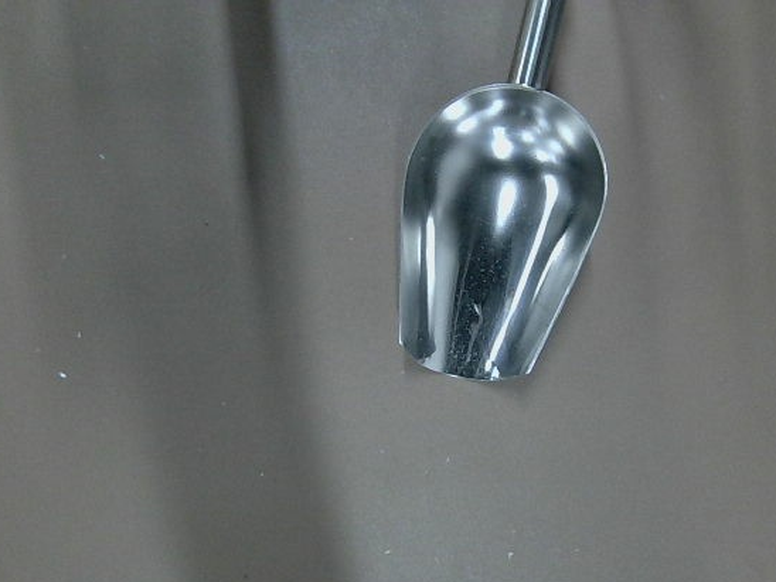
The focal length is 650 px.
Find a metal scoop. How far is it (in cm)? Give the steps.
Pixel: (497, 269)
Endpoints: (405, 177), (605, 199)
Apparent span = √((605 − 405)² + (199 − 177)²) = 201 px
Physical span ≈ 9.9 cm
Depth = focal length × physical span / apparent span = 650 × 9.9 / 201 = 32.0 cm
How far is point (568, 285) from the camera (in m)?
0.335
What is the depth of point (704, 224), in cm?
35.5
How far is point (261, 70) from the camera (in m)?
0.347
